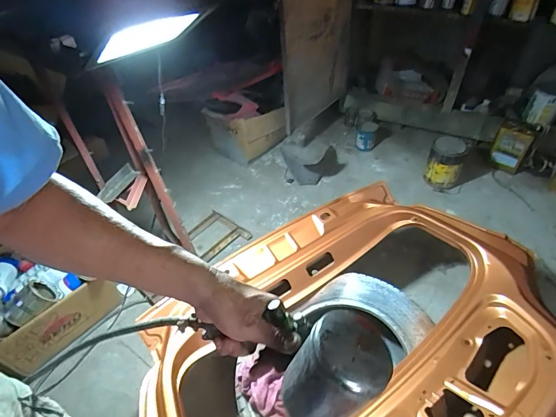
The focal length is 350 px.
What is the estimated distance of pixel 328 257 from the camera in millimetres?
1190

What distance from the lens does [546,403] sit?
0.698 meters

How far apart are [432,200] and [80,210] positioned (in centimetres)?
160.3

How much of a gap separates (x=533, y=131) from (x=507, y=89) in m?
0.730

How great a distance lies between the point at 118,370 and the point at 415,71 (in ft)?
7.458

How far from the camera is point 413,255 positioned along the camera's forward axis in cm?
144.1

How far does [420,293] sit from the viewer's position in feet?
4.385

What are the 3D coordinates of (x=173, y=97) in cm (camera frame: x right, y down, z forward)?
(-53.0, -57.0, 184.2)

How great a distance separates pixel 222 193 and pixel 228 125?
33.4 centimetres

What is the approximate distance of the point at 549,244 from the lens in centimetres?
144.7

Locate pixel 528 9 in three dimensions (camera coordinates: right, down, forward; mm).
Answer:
(1160, -922, 1538)

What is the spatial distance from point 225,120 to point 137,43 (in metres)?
0.852

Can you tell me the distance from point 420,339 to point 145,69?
5.774 feet

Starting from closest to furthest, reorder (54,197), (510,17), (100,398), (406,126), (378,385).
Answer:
(378,385)
(54,197)
(100,398)
(510,17)
(406,126)

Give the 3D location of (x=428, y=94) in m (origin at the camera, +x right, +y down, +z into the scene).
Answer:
(0.876, -0.661, 1.977)

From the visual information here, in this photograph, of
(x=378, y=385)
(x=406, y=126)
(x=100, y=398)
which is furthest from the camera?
(x=406, y=126)

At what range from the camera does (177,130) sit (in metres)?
1.881

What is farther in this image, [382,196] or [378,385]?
[382,196]

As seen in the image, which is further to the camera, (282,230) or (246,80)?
(246,80)

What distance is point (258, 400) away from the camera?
896mm

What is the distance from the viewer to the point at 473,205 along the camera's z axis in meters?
1.603

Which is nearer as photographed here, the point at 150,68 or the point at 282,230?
the point at 282,230

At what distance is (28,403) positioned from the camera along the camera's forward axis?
2.001 ft
